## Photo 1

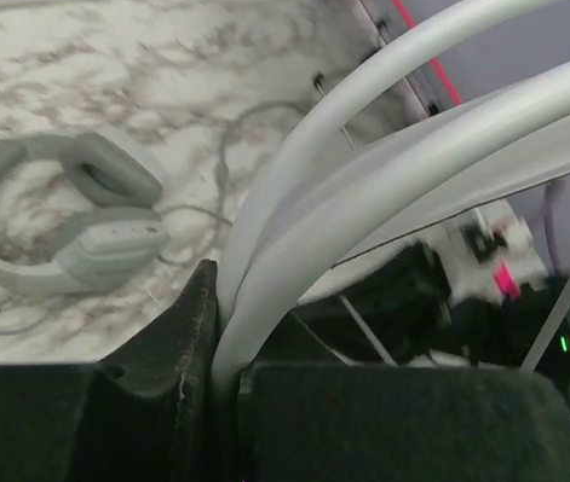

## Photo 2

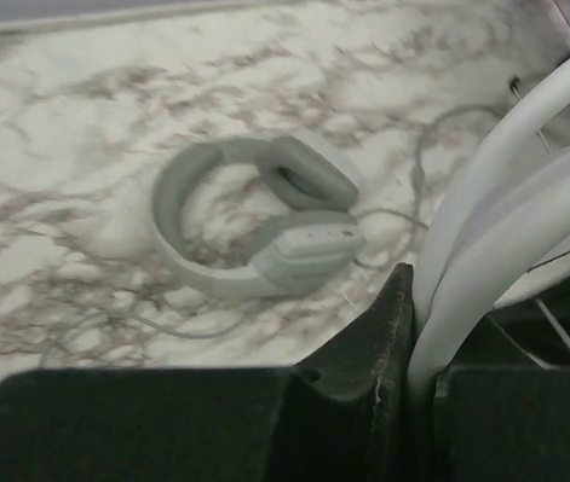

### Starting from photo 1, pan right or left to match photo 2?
left

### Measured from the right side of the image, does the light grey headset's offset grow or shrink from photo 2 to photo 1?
grow

